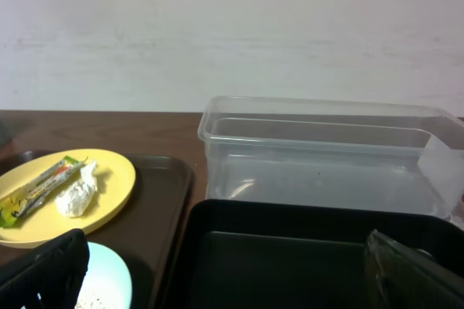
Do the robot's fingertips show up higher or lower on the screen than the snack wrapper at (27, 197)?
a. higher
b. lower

b

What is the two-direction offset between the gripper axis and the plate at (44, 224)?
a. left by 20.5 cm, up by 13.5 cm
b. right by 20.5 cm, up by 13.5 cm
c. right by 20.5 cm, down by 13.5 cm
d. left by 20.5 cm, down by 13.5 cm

d

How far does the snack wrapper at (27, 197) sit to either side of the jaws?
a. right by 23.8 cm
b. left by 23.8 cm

b

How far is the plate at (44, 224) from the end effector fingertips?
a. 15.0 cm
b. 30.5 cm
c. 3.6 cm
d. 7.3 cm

b

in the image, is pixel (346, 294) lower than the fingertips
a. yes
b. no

a

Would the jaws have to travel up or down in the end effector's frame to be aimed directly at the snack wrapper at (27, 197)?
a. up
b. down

b

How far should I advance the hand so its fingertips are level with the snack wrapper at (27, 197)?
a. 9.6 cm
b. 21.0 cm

b

